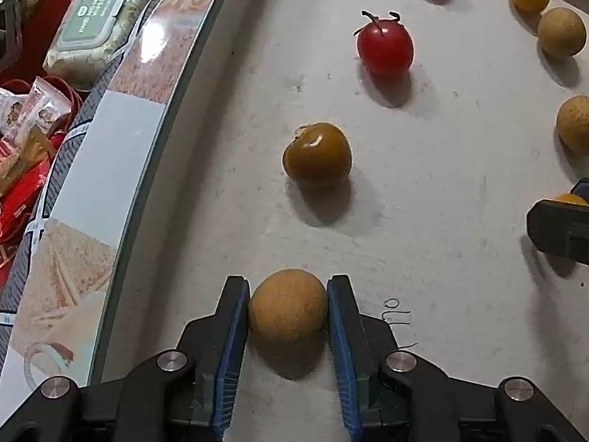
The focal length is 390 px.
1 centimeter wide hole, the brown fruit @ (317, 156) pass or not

No

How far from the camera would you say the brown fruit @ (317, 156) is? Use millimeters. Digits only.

122

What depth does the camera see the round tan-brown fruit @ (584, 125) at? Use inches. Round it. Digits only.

5

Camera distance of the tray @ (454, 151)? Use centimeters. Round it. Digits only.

14

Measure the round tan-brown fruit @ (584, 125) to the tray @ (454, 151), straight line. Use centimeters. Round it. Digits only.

6

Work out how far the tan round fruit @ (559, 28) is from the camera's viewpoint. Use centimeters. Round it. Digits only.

14

